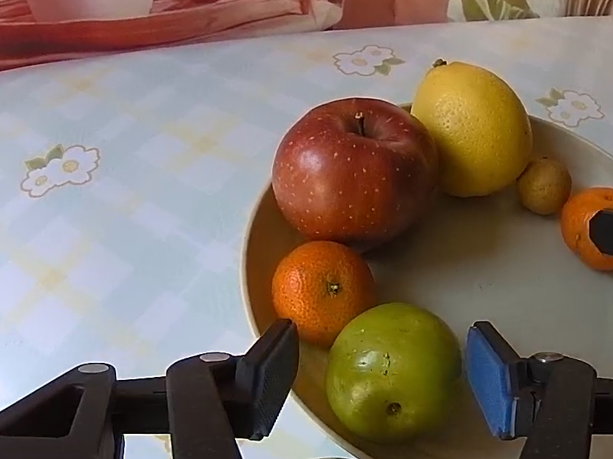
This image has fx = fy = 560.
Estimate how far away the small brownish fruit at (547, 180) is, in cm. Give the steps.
True size ≈ 2.6 cm
Endpoints: (528, 211), (560, 161)
Size in the image = √((560 - 528)² + (211 - 161)²) = 59 px
Depth = focal length × true size / size in the image = 560 × 2.6 / 59 = 24.7 cm
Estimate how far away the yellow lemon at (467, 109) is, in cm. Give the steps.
True size ≈ 6.0 cm
Endpoints: (448, 61), (500, 190)
Size in the image = √((500 - 448)² + (190 - 61)²) = 139 px
Depth = focal length × true size / size in the image = 560 × 6.0 / 139 = 24.2 cm
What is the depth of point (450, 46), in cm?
36.6
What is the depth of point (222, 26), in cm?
42.3
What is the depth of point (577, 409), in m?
0.079
